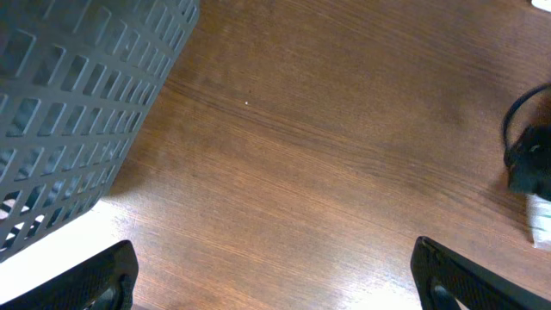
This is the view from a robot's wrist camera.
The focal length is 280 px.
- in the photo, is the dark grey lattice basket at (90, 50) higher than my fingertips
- Yes
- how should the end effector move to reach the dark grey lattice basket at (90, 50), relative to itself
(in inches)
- Left by 5.2 inches, up by 2.1 inches, forward by 5.6 inches
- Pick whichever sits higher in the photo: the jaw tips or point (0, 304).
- The jaw tips
